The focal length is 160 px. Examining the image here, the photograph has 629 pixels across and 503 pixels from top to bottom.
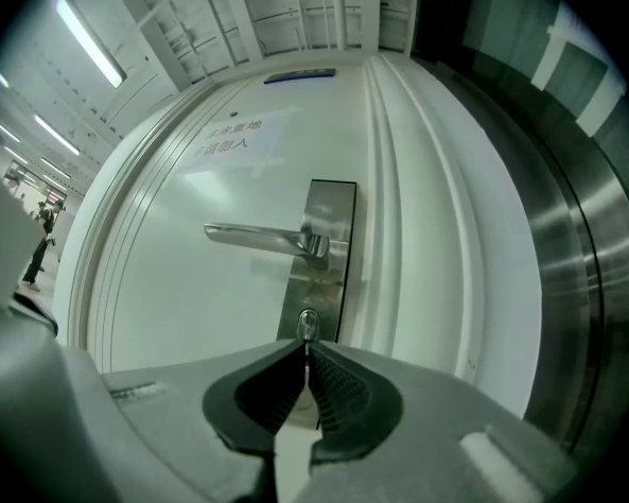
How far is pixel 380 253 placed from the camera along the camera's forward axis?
5.94 inches

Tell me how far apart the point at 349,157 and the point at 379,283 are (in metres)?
0.207

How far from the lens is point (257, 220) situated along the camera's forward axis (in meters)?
0.220

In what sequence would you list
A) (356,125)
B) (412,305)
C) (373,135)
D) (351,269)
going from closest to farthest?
(412,305) < (351,269) < (373,135) < (356,125)

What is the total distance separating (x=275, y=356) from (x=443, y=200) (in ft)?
0.674

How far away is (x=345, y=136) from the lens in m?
0.260

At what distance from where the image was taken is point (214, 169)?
0.914 ft

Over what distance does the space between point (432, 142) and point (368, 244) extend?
0.575ft

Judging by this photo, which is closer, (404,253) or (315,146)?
(404,253)

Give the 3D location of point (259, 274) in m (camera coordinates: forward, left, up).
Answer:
(0.193, 0.069, -0.029)

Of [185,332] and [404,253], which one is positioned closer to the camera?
[404,253]

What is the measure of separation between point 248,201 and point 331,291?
18.5 cm

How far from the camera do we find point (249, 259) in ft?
0.661

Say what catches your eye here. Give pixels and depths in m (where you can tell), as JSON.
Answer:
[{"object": "keyhole", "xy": [307, 325]}, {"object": "key", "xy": [307, 348], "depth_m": 0.095}]

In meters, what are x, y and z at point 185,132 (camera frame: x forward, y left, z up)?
(0.394, 0.451, 0.433)

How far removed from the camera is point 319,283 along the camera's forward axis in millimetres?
170

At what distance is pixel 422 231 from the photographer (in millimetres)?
139

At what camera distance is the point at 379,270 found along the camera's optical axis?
0.146 meters
